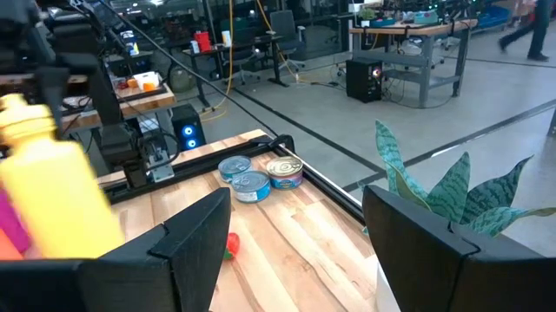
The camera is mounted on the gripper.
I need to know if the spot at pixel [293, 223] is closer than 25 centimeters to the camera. no
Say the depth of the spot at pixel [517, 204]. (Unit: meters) 1.703
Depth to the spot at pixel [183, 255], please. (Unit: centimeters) 6.4
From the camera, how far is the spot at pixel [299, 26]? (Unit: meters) 5.176
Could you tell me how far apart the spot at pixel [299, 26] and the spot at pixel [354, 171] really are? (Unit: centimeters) 382.1
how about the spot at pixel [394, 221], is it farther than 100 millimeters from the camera no
